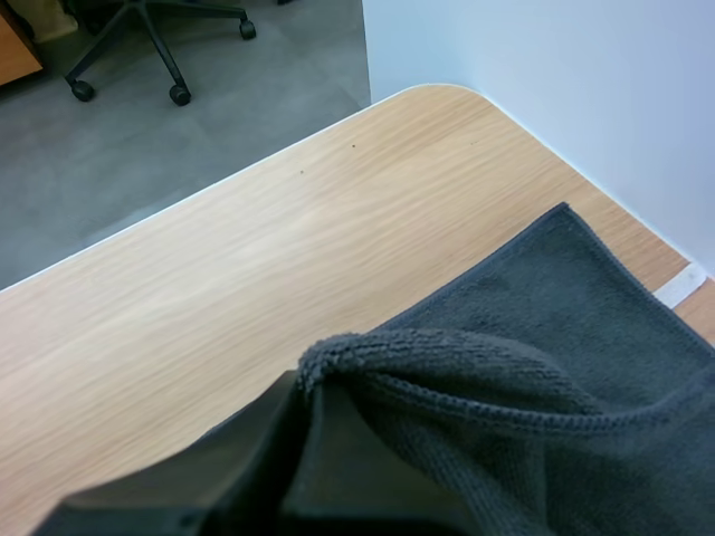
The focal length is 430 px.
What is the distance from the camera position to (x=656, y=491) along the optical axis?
17.9 centimetres

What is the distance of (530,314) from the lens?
0.735 ft

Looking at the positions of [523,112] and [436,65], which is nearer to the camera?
[523,112]

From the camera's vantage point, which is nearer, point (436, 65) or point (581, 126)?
point (581, 126)

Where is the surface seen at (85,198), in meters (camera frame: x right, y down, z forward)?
(-0.812, -0.217, 1.257)

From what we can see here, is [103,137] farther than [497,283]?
Yes

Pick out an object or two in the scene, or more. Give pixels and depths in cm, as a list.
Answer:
- towel (535, 325): 22.1 cm

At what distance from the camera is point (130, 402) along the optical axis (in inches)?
8.58

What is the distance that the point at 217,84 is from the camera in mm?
1458

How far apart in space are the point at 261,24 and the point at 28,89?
0.868m

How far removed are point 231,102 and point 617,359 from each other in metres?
1.445

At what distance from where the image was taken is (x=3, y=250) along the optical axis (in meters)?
1.185

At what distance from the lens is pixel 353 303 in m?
0.238

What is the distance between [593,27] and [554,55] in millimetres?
29

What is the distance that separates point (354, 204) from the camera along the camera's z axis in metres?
0.271

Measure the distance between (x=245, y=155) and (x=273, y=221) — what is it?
1098 mm

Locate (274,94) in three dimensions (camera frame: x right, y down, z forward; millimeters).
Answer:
(-288, -579, 1404)

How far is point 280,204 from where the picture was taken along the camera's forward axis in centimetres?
27.5
